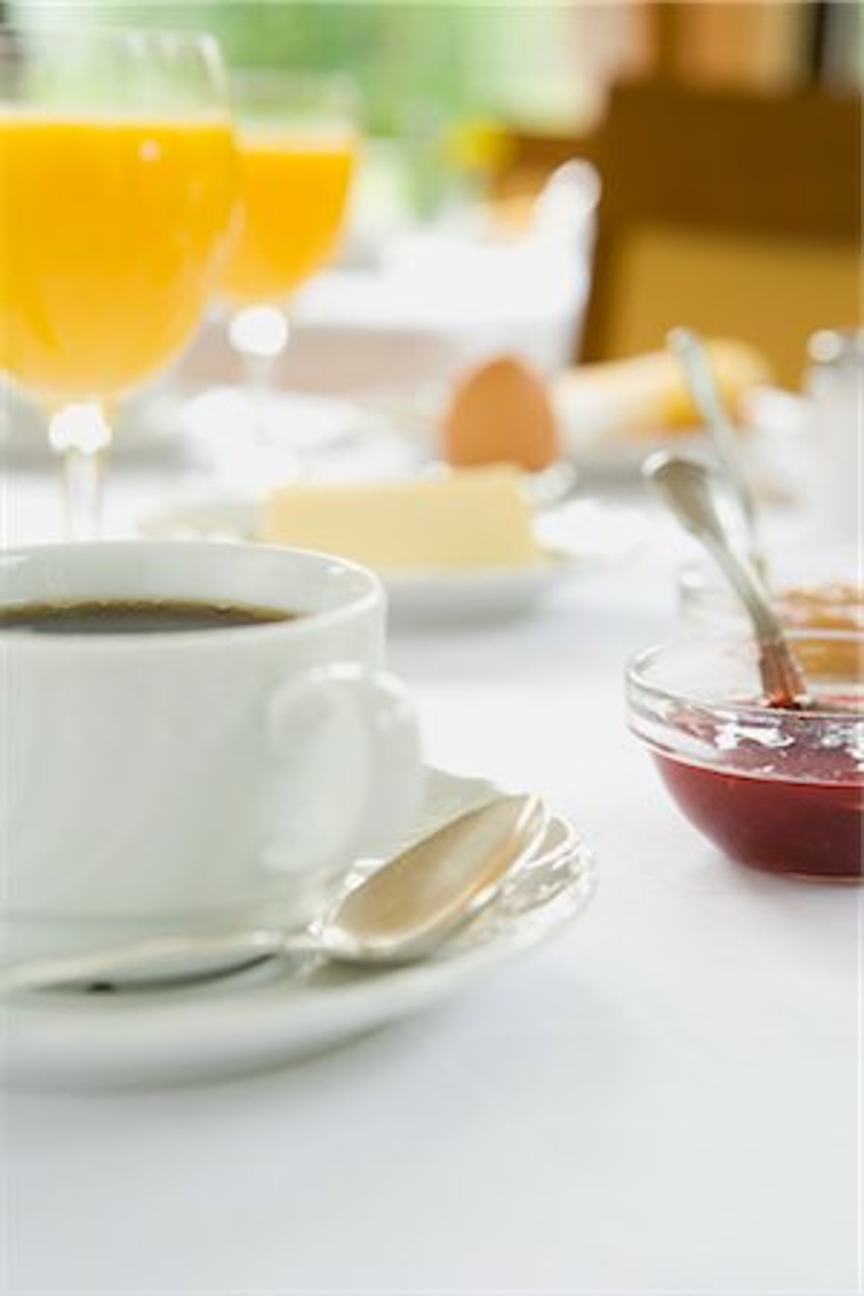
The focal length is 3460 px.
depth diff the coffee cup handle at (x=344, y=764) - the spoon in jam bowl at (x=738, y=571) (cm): -19.7
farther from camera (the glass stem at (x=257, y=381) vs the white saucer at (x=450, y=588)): glass stem
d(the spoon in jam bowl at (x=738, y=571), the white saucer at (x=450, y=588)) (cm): 11.3
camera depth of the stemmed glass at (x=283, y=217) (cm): 130.1
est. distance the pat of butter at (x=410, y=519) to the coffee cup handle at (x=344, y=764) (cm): 31.0
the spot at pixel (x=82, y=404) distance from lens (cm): 104.2
